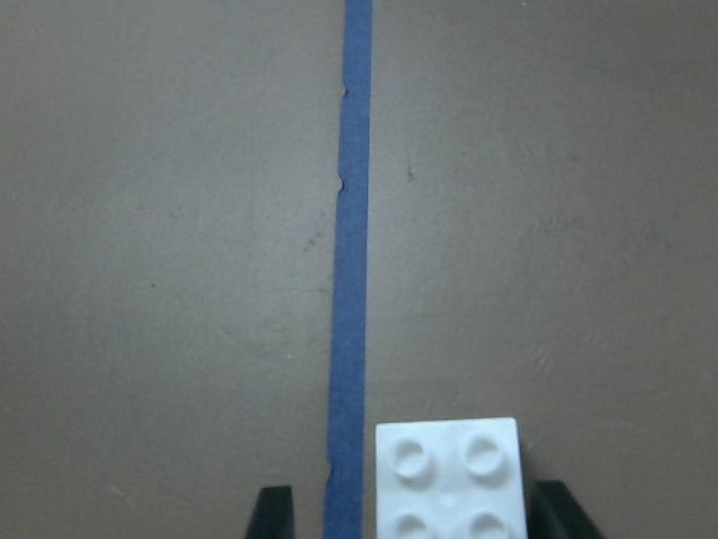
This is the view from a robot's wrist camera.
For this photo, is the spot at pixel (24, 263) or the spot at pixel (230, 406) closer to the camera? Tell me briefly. Should be the spot at pixel (230, 406).
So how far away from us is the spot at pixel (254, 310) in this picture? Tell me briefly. Approximately 7.7 inches.
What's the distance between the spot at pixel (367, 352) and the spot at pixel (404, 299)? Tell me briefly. About 0.7 inches, straight-line.
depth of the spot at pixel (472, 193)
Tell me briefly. Close to 7.6 inches.
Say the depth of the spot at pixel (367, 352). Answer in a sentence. The spot at pixel (367, 352) sits about 7.1 inches away.
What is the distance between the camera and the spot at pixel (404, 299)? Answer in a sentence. It's about 7.3 inches away.
